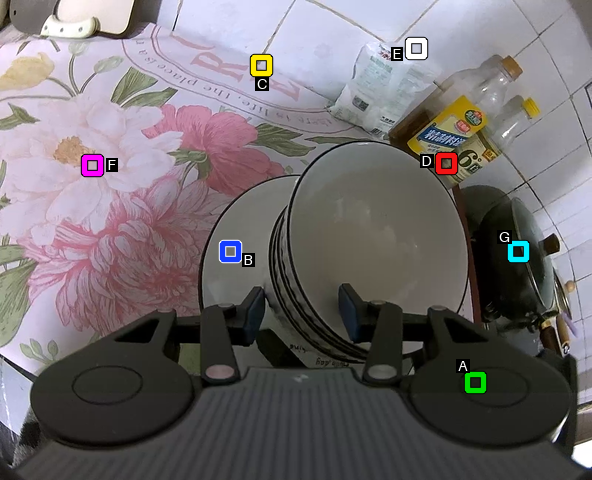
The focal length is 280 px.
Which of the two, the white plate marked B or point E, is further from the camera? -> Farther: point E
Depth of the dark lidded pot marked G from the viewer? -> 0.362 m from the camera.
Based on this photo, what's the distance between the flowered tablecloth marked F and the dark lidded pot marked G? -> I get 0.589 m.
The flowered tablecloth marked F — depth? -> 0.193 m.
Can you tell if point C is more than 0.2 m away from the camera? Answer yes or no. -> yes
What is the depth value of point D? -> Around 0.431 m.
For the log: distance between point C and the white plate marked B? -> Estimated: 0.319 m.
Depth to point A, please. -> 0.050 m.
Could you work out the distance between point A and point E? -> It's about 0.408 m.
